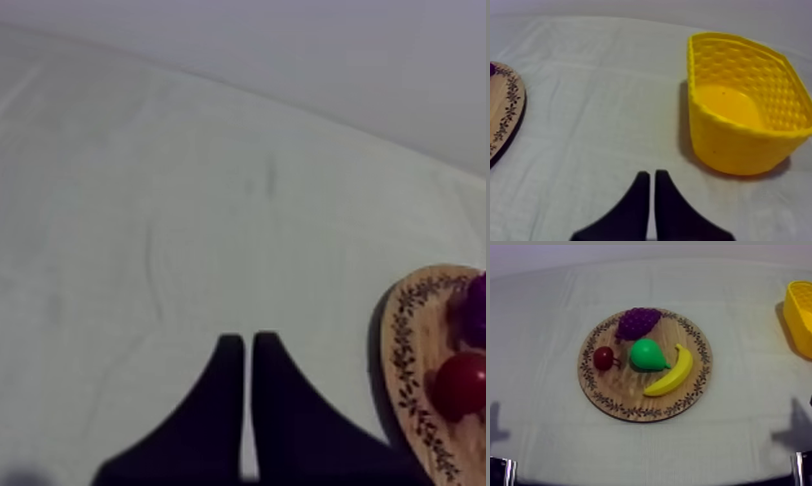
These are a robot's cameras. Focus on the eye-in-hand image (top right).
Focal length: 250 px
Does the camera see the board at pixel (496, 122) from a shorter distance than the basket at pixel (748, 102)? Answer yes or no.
Yes
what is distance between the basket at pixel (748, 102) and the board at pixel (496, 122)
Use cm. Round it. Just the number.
41
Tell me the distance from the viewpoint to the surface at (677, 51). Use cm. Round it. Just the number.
51
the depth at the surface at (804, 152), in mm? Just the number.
359
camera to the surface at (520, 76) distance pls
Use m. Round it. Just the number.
0.40
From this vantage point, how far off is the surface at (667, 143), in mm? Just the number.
339
